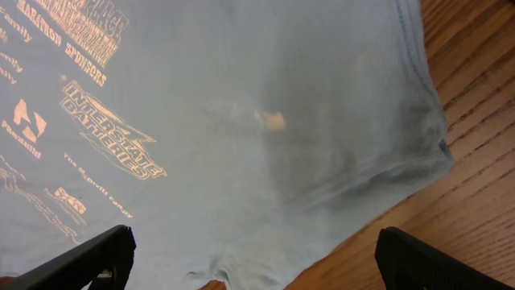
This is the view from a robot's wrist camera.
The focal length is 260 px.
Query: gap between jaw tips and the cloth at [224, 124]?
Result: 111 mm
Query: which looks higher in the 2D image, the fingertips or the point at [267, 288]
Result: the fingertips
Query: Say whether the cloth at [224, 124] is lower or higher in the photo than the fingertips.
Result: higher
